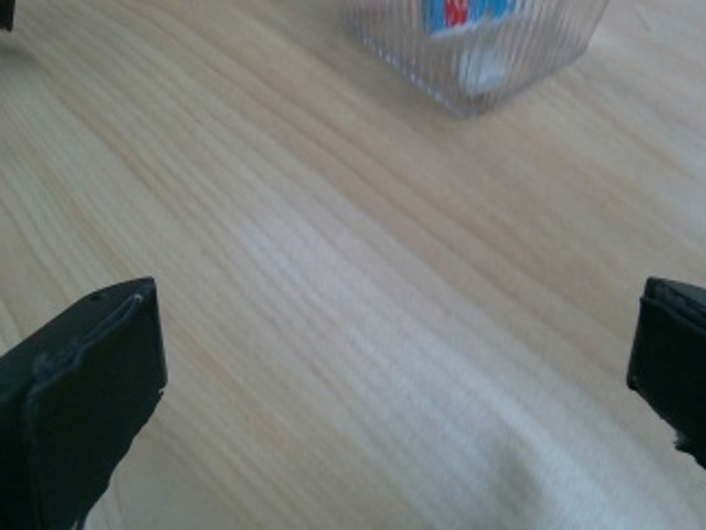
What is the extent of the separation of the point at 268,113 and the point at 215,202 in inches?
2.05

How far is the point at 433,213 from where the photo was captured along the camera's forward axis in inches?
7.24

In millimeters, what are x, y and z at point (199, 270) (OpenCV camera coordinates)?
(-57, 2, 177)

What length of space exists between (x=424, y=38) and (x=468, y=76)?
0.03 m

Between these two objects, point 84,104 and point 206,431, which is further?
point 84,104

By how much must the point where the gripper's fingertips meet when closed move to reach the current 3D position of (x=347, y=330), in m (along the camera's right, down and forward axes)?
(-0.010, 0.015, 0.049)

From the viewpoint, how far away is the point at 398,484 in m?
0.14

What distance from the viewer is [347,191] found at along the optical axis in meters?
0.19

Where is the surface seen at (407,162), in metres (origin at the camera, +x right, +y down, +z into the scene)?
(0.022, -0.042, 0.198)

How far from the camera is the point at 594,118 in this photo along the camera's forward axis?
204mm

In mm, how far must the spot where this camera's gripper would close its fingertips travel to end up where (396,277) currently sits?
59

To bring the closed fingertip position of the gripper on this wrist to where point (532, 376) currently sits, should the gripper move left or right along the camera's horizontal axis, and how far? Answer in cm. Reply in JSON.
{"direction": "right", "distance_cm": 4.8}

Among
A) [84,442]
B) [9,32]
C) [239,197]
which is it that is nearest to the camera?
[84,442]

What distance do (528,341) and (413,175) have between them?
0.258ft

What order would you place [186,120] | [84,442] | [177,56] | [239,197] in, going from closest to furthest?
[84,442]
[239,197]
[186,120]
[177,56]

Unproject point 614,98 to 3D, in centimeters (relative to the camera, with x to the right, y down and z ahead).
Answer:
(11.5, -7.3, 20.9)

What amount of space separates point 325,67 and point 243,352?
5.72 inches

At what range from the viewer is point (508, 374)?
151 mm

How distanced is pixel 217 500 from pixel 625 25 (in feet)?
0.89

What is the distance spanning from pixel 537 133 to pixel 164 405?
17.7cm

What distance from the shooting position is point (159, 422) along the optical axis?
0.15 metres

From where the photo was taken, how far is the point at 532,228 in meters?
0.18

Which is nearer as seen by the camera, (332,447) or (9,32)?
(332,447)

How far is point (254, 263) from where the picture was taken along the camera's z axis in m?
0.18

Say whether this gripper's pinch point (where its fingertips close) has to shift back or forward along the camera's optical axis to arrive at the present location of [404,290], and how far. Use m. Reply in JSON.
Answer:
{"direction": "forward", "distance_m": 0.056}

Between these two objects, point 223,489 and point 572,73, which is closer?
point 223,489

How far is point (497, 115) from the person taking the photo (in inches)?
8.19
